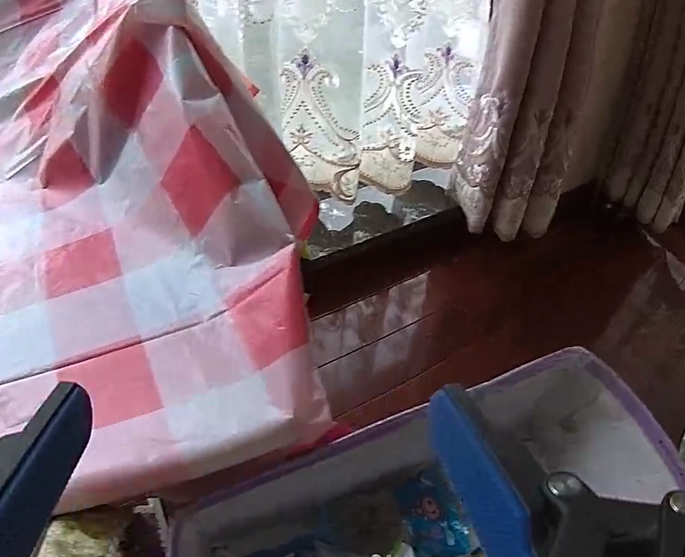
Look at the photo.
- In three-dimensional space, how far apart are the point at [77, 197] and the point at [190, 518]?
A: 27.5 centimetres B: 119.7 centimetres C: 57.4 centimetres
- A: 27.5 centimetres
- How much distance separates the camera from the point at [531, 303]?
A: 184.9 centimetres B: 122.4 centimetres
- B: 122.4 centimetres
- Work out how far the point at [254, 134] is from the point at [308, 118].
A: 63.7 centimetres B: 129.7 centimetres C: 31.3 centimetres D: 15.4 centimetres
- A: 63.7 centimetres
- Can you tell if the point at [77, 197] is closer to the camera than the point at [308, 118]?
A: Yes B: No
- A: Yes
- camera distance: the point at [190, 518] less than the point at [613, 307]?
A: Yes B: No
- A: Yes
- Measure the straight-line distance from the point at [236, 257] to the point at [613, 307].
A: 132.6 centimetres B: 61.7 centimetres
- A: 132.6 centimetres
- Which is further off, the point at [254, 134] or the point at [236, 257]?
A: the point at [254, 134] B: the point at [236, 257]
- A: the point at [254, 134]
